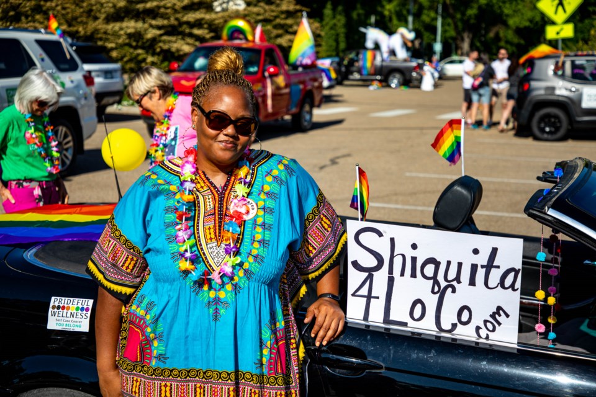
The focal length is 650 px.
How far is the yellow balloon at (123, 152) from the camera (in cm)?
388.1
